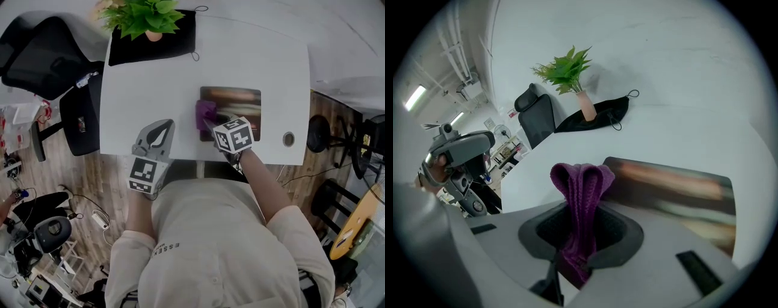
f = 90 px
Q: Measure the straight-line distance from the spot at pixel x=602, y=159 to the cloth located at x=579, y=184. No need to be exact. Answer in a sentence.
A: The estimated distance from the cloth located at x=579, y=184 to the spot at pixel x=602, y=159 is 5 inches.
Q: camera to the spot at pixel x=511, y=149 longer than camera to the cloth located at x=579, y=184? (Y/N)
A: Y
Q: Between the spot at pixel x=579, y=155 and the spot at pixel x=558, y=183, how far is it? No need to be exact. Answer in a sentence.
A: Taking depth into account, the spot at pixel x=558, y=183 and the spot at pixel x=579, y=155 are 6 inches apart.
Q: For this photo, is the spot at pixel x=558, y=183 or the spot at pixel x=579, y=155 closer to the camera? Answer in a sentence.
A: Of the spot at pixel x=558, y=183 and the spot at pixel x=579, y=155, the camera is closer to the spot at pixel x=558, y=183.
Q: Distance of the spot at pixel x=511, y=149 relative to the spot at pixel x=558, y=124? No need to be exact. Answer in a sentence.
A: The distance from the spot at pixel x=558, y=124 to the spot at pixel x=511, y=149 is 173 inches.
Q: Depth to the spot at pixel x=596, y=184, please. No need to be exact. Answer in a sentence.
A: The range from the camera to the spot at pixel x=596, y=184 is 4 inches.
